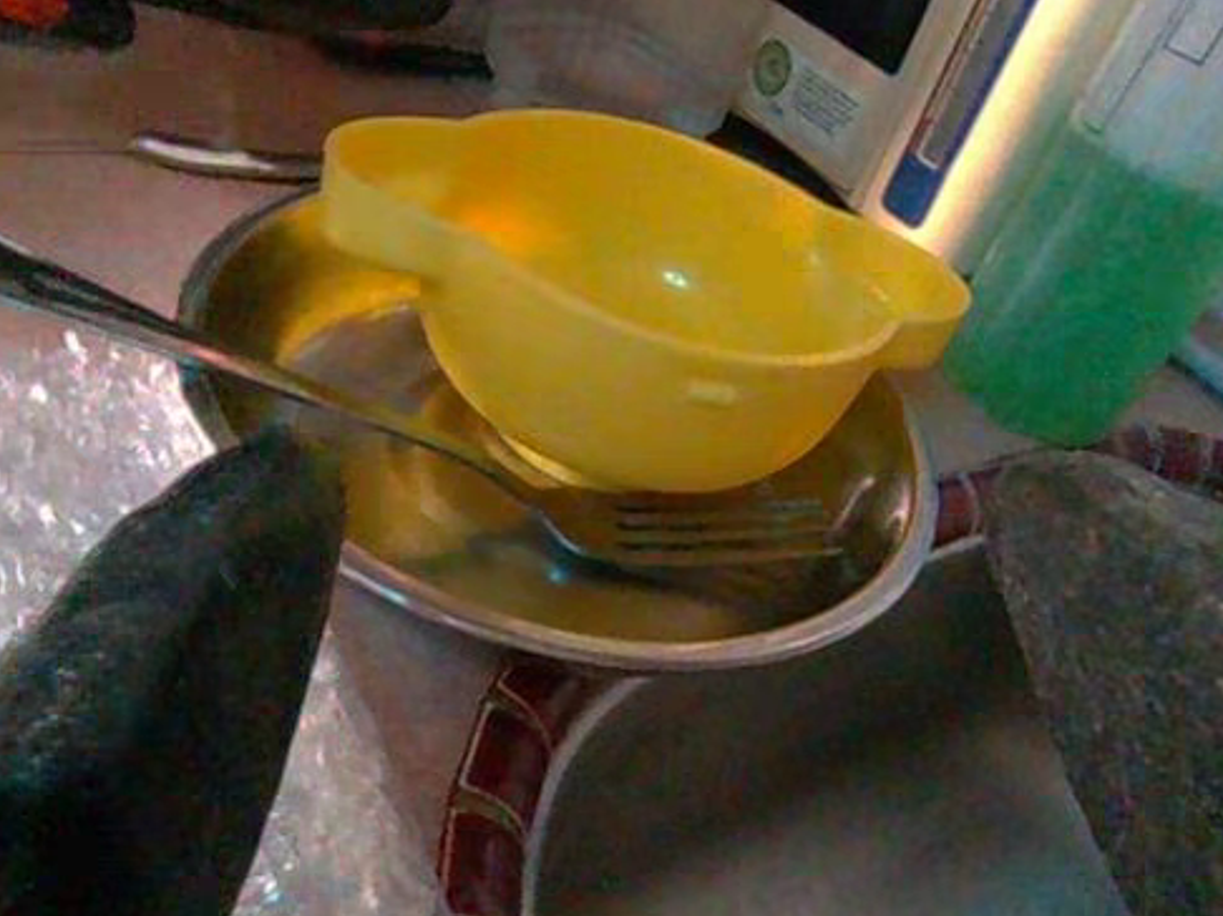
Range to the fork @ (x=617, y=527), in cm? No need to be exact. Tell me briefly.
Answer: From the viewpoint of this photo, the fork @ (x=617, y=527) is 22 centimeters away.
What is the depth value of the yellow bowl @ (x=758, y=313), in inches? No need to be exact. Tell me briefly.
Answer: The yellow bowl @ (x=758, y=313) appears at a camera distance of 10 inches.
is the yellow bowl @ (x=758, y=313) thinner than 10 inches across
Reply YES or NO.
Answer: YES
